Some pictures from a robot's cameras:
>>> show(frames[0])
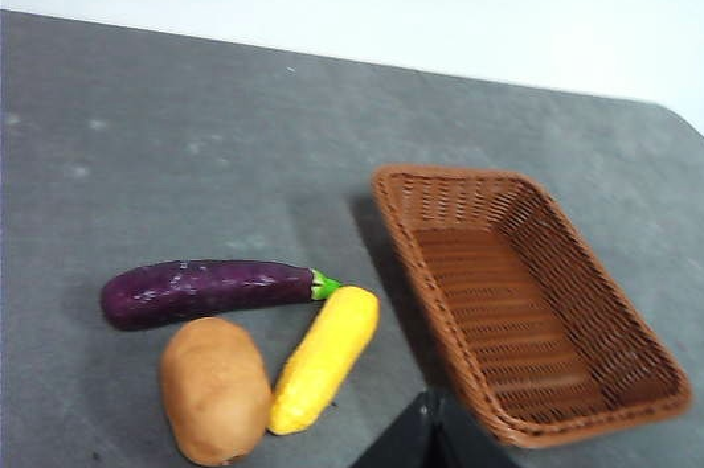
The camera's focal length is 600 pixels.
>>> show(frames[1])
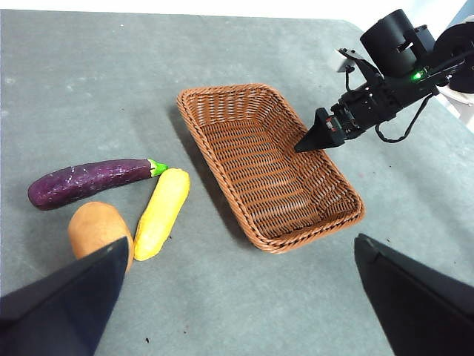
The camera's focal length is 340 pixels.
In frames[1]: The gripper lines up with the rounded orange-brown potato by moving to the left.
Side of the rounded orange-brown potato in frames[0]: left.
